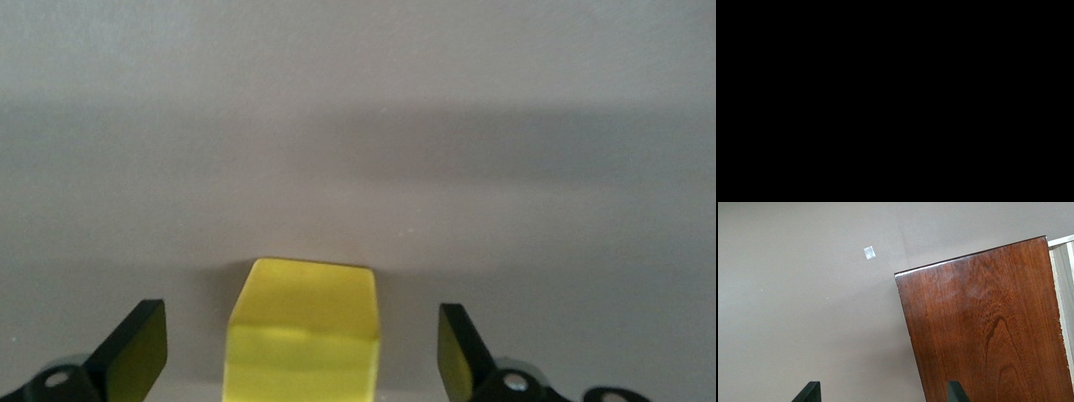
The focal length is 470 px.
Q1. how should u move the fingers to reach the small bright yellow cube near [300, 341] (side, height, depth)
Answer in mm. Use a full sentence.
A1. The displacement from the fingertips to the small bright yellow cube near [300, 341] in the end-effector frame is 1mm left, 0mm down and 17mm back.

